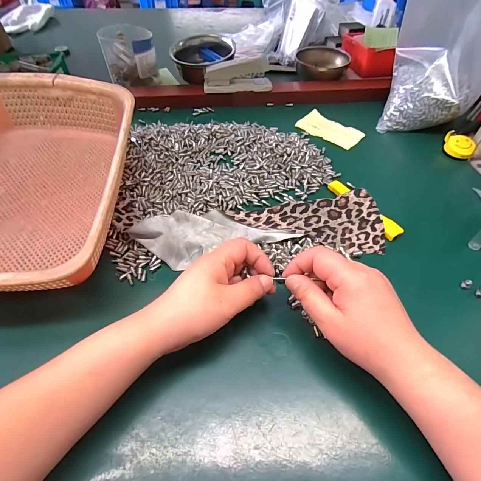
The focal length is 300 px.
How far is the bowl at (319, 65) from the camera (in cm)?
62.1
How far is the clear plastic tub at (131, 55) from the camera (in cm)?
59.6
